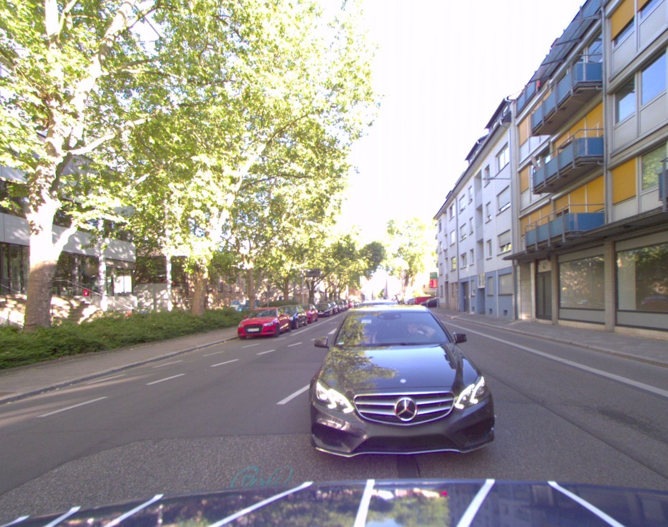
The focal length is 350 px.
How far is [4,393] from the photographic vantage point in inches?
301

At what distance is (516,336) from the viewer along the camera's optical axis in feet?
47.6

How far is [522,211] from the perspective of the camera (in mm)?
19955

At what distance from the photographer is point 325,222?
105 ft

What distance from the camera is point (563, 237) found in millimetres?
12927

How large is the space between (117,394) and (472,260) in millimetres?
29173

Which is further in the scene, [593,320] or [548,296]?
[548,296]

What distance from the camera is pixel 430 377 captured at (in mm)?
3444

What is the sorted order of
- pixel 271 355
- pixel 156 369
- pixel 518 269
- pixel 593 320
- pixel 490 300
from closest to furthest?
pixel 156 369 → pixel 271 355 → pixel 593 320 → pixel 518 269 → pixel 490 300

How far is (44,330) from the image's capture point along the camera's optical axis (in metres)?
10.8

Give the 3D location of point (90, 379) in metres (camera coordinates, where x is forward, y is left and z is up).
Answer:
(8.94, 5.75, -2.85)

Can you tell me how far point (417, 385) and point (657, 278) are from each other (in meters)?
18.8

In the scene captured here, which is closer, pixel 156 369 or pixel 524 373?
pixel 524 373

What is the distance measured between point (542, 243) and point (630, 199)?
3.72 metres

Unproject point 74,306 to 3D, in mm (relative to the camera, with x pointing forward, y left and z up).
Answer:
(20949, 13953, -2535)

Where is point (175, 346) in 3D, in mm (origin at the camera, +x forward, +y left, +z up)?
(14525, 6152, -3377)

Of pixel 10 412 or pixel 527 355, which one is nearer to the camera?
pixel 10 412

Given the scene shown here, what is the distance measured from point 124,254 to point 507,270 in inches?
1223

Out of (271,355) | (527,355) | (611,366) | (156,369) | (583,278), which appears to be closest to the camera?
(611,366)

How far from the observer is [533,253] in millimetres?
15851

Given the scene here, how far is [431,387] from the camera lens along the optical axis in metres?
3.09

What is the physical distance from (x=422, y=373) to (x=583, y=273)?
16.3m

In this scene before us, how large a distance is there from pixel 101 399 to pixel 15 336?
18.7 feet
